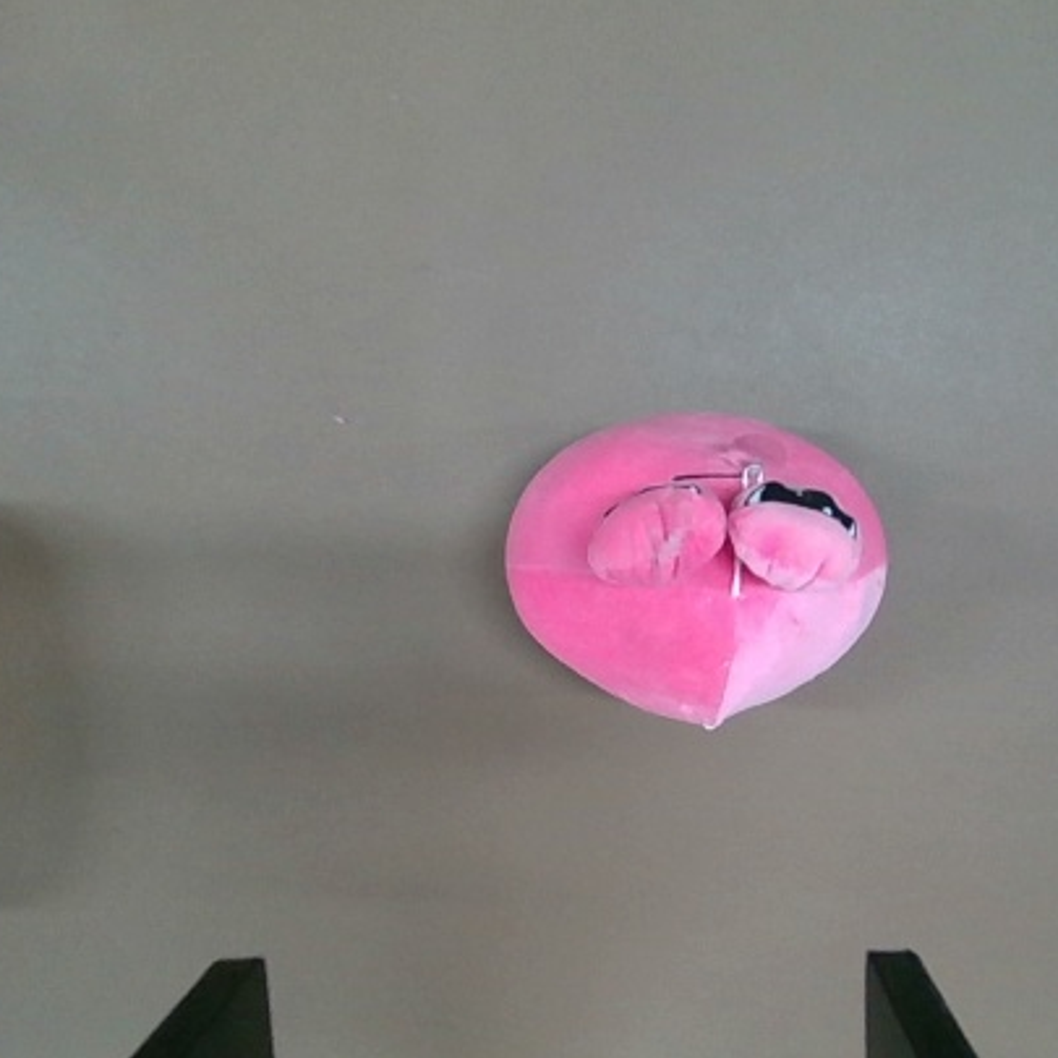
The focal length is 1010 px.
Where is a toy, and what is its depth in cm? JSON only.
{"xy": [696, 560], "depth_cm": 40.5}
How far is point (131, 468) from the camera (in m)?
0.582
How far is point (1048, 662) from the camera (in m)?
0.587
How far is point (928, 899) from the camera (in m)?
0.616
